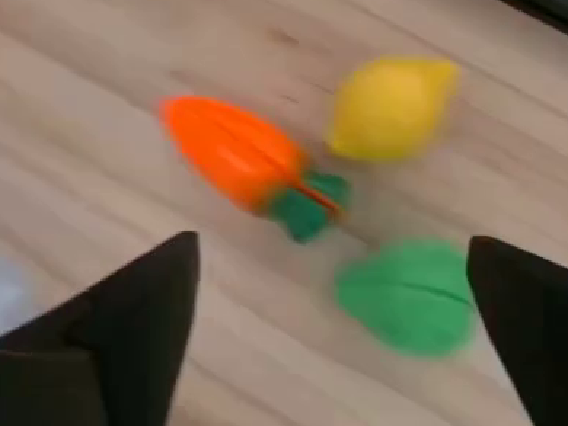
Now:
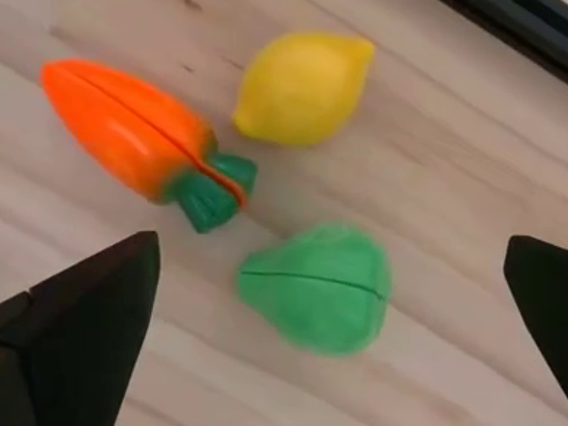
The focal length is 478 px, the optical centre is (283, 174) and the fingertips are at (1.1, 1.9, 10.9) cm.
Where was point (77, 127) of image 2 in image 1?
[194, 155]
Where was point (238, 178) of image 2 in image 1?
[330, 194]
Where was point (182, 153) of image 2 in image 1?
[281, 174]
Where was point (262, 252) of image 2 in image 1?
[355, 261]
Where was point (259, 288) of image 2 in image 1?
[355, 296]
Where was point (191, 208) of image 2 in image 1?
[290, 222]
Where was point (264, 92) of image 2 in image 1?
[350, 116]
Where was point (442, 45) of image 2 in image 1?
[523, 56]
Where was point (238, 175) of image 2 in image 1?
[330, 191]
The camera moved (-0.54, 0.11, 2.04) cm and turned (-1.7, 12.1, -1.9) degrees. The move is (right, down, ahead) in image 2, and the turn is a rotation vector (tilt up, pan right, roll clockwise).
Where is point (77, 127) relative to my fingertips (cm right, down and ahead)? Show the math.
In image 1: (194, 155)
Lens distortion: small
With the camera's turn undone = (194, 155) rotated by (1.7, -12.1, 1.9) degrees = (84, 134)
Parallax in x = 84 - 77 = 7 px, too small to triangulate
Depth ≈ 18.0 cm
Right of the camera = (x - centre x) * depth / focal length = (77 - 283) * 18.0 / 478 = -7.8 cm
Down from the camera = (y - centre y) * depth / focal length = (127 - 174) * 18.0 / 478 = -1.8 cm
From the fingertips = (right, down, depth) - fingertips = (-7.8, -1.8, 18.0) - (1.1, 1.9, 10.9) = (-8.9, -3.7, 7.1) cm
Between the fingers? no
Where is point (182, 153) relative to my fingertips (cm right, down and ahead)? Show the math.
In image 1: (281, 174)
Lens distortion: small
With the camera's turn undone = (281, 174) rotated by (1.7, -12.1, 1.9) degrees = (179, 158)
Parallax in y = 158 - 153 = 5 px, too small to triangulate
Depth ≈ 17.5 cm
Right of the camera = (x - centre x) * depth / focal length = (182 - 283) * 17.5 / 478 = -3.7 cm
Down from the camera = (y - centre y) * depth / focal length = (153 - 174) * 17.5 / 478 = -0.8 cm
From the fingertips = (right, down, depth) - fingertips = (-3.7, -0.8, 17.5) - (1.1, 1.9, 10.9) = (-4.8, -2.7, 6.6) cm
Between the fingers? no
